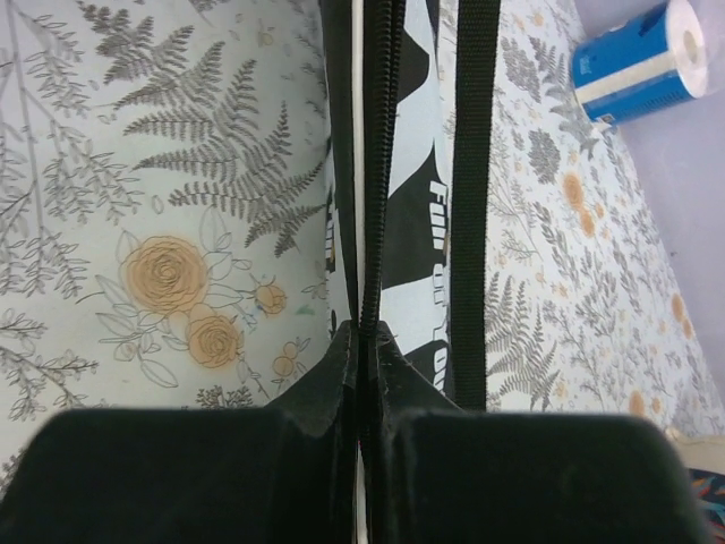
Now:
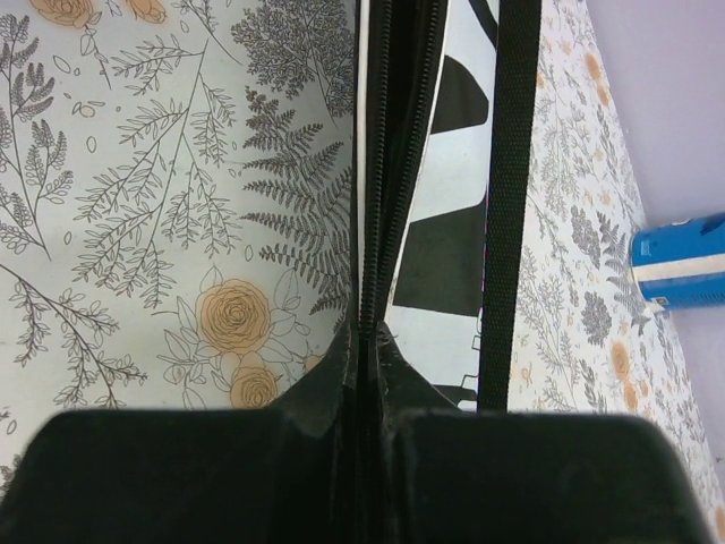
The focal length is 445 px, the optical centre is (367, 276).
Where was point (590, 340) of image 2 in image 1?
[541, 180]
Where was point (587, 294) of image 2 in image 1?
[531, 133]
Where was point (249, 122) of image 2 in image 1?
[101, 50]
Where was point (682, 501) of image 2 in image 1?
on the gripper
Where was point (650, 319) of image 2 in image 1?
[599, 139]
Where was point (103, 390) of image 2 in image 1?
[57, 391]
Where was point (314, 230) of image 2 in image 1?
[222, 156]
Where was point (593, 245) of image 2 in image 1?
[530, 77]
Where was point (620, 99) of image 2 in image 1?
out of view
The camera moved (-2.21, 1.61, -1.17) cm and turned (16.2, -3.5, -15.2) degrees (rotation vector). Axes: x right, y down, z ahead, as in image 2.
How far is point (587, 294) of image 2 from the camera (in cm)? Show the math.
Same point in image 1: (531, 133)
Lens distortion: small
Without the rotation = (531, 133) rotated by (-16.2, 3.5, 15.2) degrees = (571, 310)
Shift in x = 571 - 587 = -16 px
Pixels from centre = 571 - 367 = 204 px
Depth = (focal length * move right - pixels from centre * move ahead) / shift = (445 * (-2.21) - 204 * (-1.17)) / (-16) = (-983.45 - (-238.68)) / (-16) = -744.77 / (-16) = 46.5 cm
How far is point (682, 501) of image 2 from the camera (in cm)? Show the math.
Same point in image 1: it moves with the camera, so can't triangulate
Depth ≈ 3.0 cm
